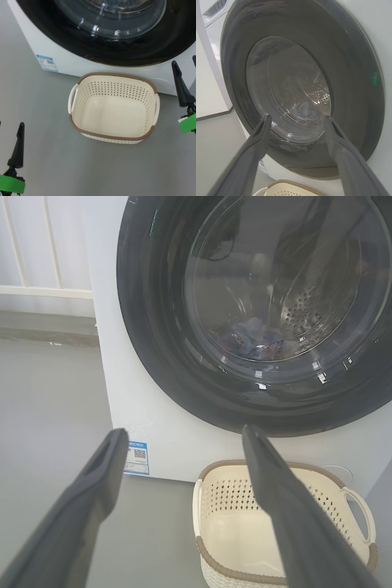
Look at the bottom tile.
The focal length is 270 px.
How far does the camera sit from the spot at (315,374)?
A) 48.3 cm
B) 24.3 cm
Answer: A
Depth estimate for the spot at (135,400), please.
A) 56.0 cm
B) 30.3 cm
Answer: A
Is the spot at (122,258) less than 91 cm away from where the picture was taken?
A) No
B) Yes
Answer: B
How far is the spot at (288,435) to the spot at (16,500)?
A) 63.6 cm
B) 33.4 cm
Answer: A
